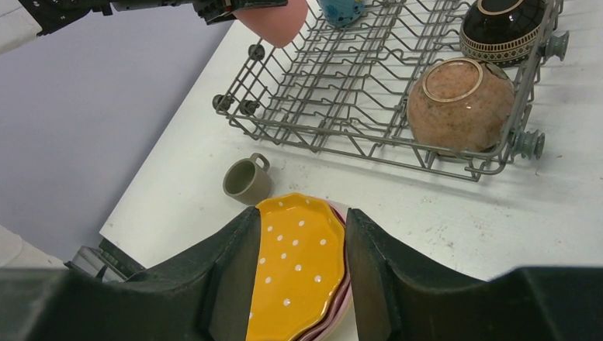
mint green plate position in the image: no mint green plate visible
pixel (386, 59) depth (from camera): 0.559 metres
pixel (384, 270) depth: 0.079 metres
